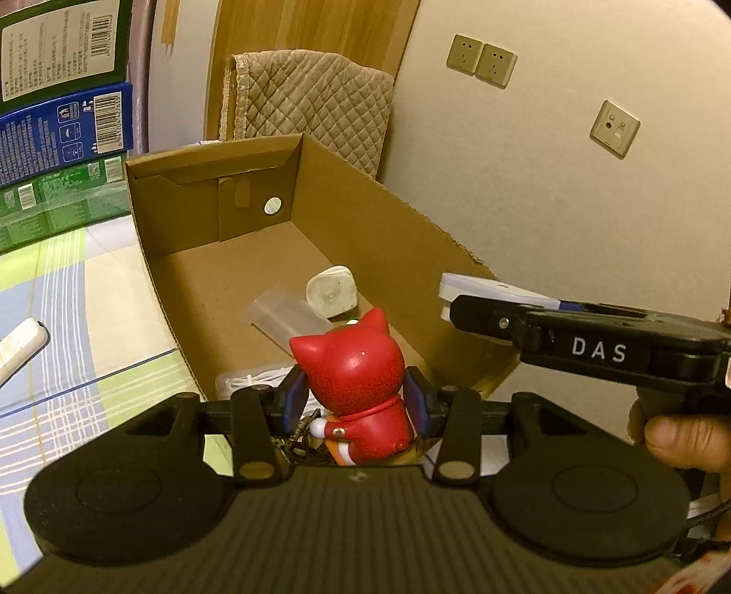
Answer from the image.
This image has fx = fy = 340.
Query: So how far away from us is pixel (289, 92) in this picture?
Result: 22.9 inches.
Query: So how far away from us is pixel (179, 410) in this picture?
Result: 3.2 inches.
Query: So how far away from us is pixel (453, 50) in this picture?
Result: 25.2 inches.
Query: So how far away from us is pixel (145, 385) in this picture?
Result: 9.6 inches.
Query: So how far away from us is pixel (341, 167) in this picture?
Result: 13.3 inches.
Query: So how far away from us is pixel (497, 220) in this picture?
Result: 29.0 inches.
